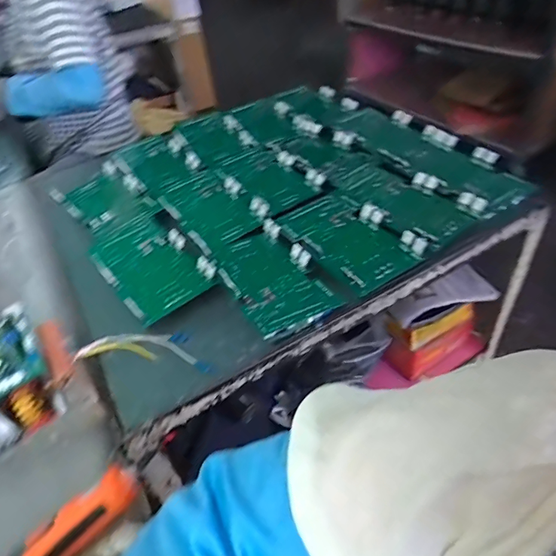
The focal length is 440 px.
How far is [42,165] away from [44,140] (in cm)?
9.7

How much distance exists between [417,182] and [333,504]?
0.704 m

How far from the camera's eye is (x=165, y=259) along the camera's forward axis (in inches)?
28.71

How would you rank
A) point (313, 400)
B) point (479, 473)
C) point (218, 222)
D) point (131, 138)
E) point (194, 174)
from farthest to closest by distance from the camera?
point (131, 138) > point (194, 174) > point (218, 222) > point (313, 400) > point (479, 473)

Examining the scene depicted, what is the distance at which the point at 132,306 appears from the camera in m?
0.637

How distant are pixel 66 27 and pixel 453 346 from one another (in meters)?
1.325

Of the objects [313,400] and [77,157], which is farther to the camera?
[77,157]

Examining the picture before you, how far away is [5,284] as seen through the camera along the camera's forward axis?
774 mm

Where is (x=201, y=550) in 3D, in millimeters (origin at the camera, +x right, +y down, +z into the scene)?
(-47, 166, 267)

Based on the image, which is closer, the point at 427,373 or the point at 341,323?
the point at 341,323

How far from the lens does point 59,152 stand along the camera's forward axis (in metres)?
1.478

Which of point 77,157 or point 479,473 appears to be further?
point 77,157

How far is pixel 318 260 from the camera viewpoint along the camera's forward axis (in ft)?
2.227

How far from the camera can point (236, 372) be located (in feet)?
1.898

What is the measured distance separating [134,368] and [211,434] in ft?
0.956

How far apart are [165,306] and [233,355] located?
0.128 meters

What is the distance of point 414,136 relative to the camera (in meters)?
1.080

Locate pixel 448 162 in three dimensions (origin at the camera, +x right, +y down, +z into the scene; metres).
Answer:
(0.394, -0.266, 1.015)

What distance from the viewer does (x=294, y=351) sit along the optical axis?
0.615 metres

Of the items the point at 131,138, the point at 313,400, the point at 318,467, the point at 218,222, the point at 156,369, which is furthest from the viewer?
the point at 131,138

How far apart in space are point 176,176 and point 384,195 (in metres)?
0.437

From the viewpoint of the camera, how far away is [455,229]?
0.752 meters

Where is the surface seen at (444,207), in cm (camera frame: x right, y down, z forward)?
(30.4, -12.9, 80.2)
